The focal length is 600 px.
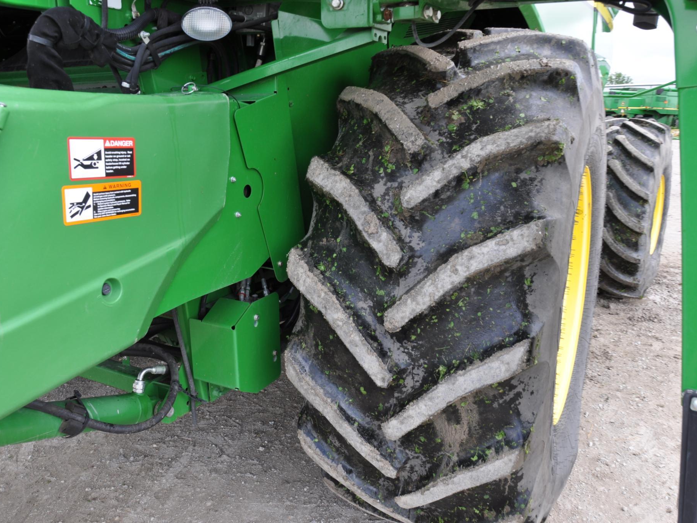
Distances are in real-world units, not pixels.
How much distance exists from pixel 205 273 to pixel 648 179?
2514 mm

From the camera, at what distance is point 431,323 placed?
4.03ft

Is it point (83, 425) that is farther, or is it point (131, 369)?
point (131, 369)

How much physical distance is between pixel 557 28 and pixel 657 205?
1625 mm

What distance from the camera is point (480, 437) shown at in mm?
1282

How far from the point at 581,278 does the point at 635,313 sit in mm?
1667

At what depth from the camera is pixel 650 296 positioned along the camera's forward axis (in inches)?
140

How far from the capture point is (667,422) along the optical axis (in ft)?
7.63

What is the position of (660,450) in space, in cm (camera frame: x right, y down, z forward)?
(114, 69, 216)

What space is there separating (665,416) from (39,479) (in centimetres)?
233

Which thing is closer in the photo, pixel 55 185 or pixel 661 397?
pixel 55 185

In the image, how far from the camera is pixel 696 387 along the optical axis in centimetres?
93

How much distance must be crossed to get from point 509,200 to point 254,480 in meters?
1.32

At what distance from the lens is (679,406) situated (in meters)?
2.44

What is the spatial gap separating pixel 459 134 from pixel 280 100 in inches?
17.7

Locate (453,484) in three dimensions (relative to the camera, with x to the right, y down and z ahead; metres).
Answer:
(0.23, 0.49, 1.30)

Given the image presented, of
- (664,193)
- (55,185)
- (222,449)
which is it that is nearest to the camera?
(55,185)

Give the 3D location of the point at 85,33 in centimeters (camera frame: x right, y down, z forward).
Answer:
(-51, -45, 117)

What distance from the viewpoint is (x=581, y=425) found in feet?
7.54

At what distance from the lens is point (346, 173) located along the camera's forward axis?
1319mm

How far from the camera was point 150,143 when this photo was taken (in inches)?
44.1

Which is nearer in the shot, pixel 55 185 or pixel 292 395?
pixel 55 185

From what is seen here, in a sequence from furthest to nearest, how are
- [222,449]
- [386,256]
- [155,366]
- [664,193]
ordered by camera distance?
[664,193] > [222,449] > [155,366] > [386,256]
